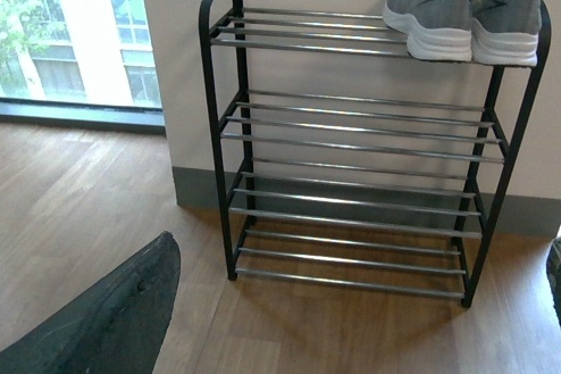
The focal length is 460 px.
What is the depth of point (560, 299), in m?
0.093
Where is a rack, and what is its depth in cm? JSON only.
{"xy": [362, 229], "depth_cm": 101.7}
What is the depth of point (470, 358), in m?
0.775
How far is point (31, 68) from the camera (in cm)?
154.5
